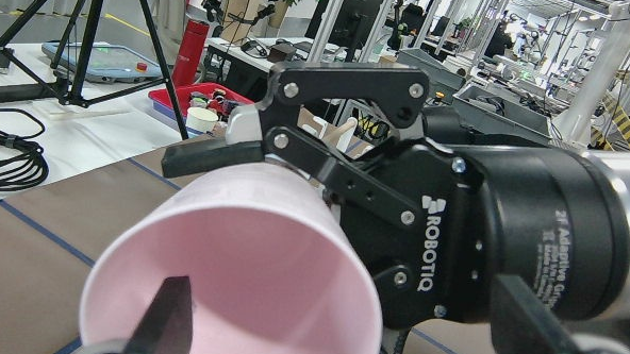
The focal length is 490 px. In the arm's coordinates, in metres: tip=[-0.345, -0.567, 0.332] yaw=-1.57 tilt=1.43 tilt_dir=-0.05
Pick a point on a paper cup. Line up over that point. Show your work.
Paper cup: pixel (282, 289)
Going straight down, the gripper lands at: (346, 285)
Error right in the picture ≈ -0.015 m
Error up in the picture ≈ 0.020 m
Picture right, in the arm's axes = (cos(yaw), sin(yaw)) = (cos(-1.57), sin(-1.57)) = (0.001, -1.000)
Picture up, in the arm's axes = (-sin(yaw), cos(yaw)) = (1.000, 0.001)
Move = error right · picture right + error up · picture up = -0.015 · (0.001, -1.000) + 0.020 · (1.000, 0.001) = (0.020, 0.015) m
Goal = tip + move = (-0.345, -0.567) + (0.020, 0.015) = (-0.325, -0.552) m
Distance to move = √(0.020² + 0.015²) = 0.025 m
Lined up before the move (within 0.02 m)? 0.025 ≥ 0.02, so no
